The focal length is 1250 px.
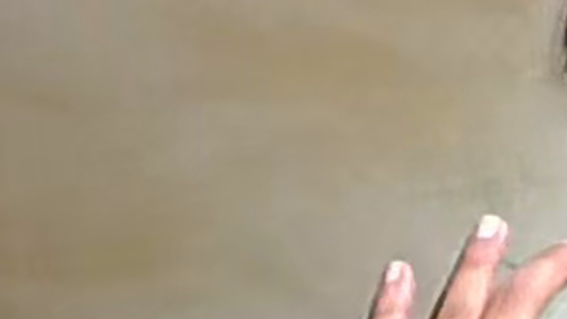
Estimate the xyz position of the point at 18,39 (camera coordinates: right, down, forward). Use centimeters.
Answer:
(-10.5, -4.7, 51.1)

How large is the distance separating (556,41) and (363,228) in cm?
10.7

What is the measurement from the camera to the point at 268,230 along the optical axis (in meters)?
0.462

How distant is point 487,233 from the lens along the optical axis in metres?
0.439

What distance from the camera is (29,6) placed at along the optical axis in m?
0.517

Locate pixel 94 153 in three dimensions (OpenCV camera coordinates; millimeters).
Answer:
(-71, -2, 485)

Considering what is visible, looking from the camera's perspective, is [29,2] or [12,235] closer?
[12,235]

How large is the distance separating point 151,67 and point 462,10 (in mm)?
124

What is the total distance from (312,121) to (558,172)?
9.6 cm

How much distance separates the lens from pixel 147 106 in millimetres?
491

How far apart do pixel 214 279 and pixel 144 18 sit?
0.116 meters

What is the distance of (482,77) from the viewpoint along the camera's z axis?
0.478 meters

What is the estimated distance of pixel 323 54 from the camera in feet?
1.606

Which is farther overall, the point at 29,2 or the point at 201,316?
the point at 29,2

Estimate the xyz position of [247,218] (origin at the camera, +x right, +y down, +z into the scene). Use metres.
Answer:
(-0.013, 0.022, 0.465)

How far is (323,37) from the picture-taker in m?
0.492

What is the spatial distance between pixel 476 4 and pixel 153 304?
0.171 metres

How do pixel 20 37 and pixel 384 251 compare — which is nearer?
pixel 384 251

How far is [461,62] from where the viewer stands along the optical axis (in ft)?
1.582

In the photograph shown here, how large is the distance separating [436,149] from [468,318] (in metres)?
0.081

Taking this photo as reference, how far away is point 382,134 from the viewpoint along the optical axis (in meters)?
0.473
